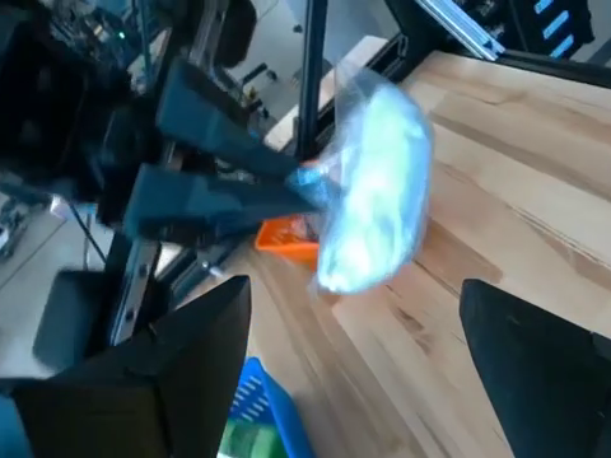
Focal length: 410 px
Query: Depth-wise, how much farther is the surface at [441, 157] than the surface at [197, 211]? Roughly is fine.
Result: Roughly 0.26 metres farther from the camera.
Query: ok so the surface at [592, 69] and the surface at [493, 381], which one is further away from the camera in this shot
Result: It's the surface at [592, 69].
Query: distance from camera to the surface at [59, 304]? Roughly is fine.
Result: It's about 0.17 metres away.
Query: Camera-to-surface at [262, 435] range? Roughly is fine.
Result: Its depth is about 0.31 metres.
